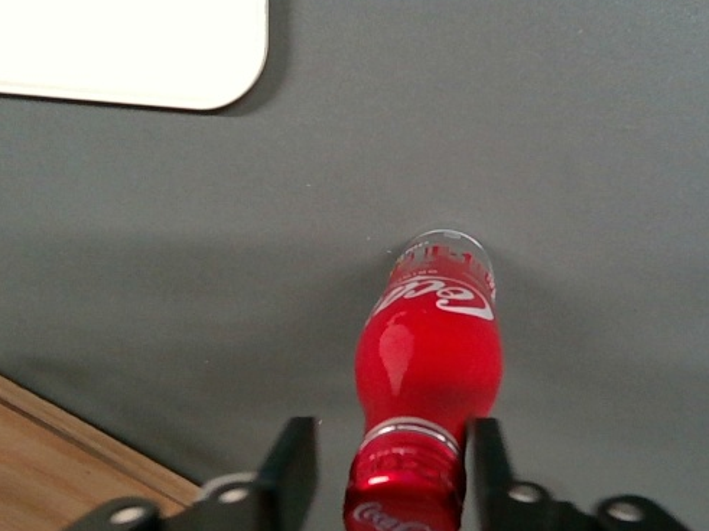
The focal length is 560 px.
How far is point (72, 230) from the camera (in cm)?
30.2
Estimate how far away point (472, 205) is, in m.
0.28
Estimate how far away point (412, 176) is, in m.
0.28
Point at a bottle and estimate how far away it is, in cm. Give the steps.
Location: (429, 349)
Edge pixels: (355, 379), (480, 415)
Span in pixels = sqrt((480 - 355)^2 + (415 - 379)^2) = 130 px
Real span ≈ 4.1 cm
Depth = focal length * real span / span in pixels = 560 * 4.1 / 130 = 17.7 cm
